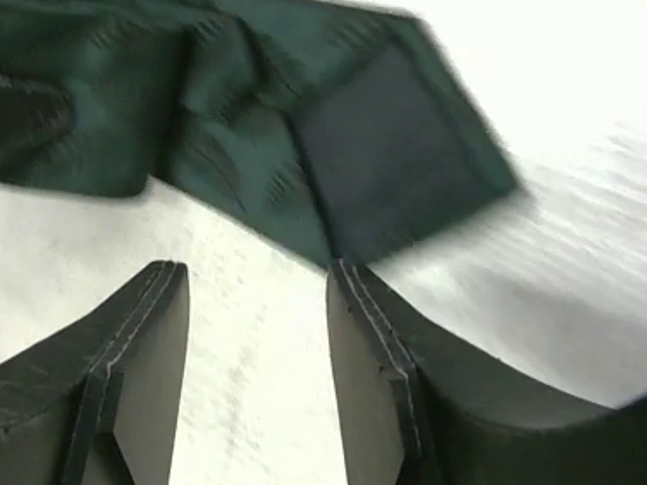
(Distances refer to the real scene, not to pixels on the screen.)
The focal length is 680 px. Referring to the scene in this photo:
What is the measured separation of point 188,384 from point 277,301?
57 mm

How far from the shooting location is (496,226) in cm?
17.9

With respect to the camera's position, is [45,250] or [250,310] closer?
[250,310]

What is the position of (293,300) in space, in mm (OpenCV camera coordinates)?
(-10, 18, 220)

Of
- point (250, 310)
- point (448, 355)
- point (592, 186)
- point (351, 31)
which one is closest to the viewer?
point (448, 355)

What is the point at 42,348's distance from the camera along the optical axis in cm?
9.2

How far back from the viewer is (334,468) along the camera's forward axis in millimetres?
223

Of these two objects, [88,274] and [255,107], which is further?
[88,274]

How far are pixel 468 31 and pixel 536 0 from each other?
0.058 ft

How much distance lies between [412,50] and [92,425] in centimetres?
13.9

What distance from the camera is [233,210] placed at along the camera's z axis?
224 millimetres

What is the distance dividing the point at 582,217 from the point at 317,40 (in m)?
0.086

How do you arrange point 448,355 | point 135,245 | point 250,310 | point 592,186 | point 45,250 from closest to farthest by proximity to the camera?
point 448,355, point 592,186, point 250,310, point 135,245, point 45,250

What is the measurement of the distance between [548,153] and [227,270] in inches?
4.44

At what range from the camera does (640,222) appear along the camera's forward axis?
16.1 centimetres

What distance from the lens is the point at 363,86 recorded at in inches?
7.49

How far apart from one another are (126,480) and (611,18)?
140mm

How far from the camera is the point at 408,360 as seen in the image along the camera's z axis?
3.59 inches

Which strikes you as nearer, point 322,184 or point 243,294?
point 322,184

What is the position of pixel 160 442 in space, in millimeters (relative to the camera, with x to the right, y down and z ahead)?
(-28, 34, 116)

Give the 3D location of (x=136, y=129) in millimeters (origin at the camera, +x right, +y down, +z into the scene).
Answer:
(-58, -35, 204)

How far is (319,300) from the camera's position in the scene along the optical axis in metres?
0.214

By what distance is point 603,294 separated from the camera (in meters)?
0.169
